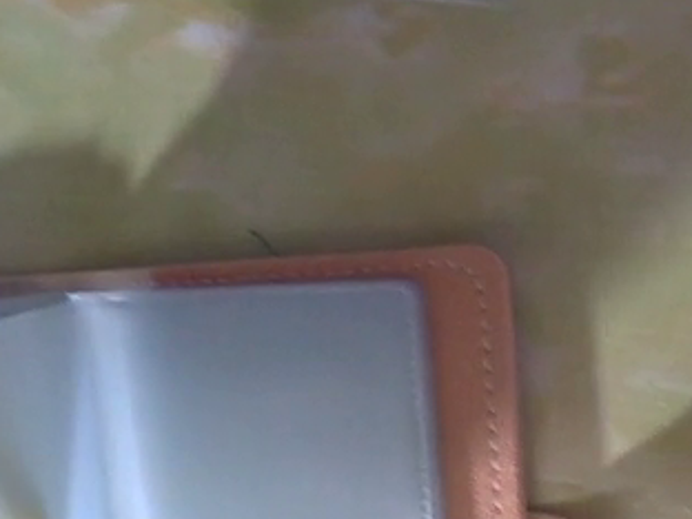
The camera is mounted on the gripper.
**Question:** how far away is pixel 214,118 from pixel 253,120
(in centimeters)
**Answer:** 0.7 centimeters

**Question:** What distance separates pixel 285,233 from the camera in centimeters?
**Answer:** 13.8 centimeters

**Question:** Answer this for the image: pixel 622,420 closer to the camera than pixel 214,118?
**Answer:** yes

